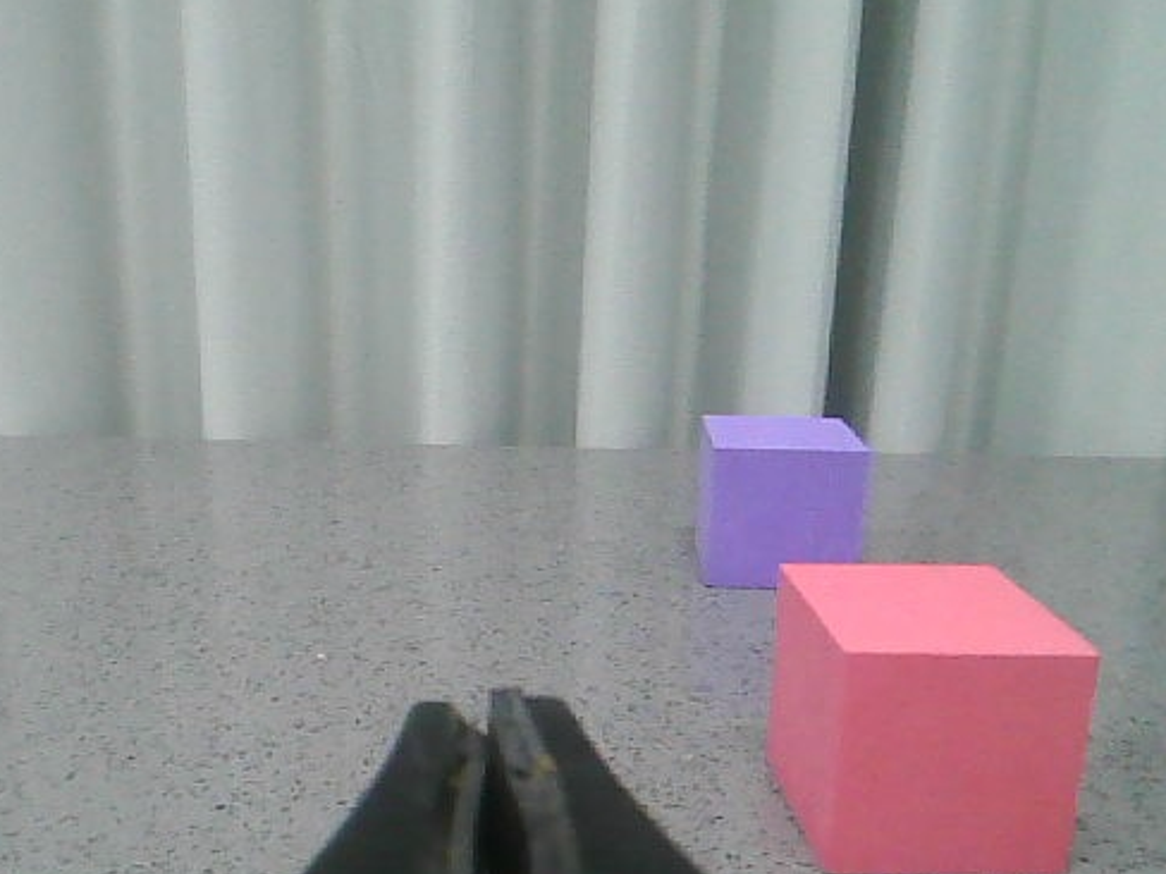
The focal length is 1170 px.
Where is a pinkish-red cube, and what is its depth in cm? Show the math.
Location: (935, 693)
Endpoints: (773, 716), (1088, 722)
Apparent size = √((1088 − 773)² + (722 − 716)²) = 315 px
Actual size ≈ 8.0 cm
Depth = focal length × actual size / apparent size = 1170 × 8.0 / 315 = 29.7 cm
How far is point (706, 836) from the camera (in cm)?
30.8
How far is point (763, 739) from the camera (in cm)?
35.9
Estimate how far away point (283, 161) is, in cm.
69.1
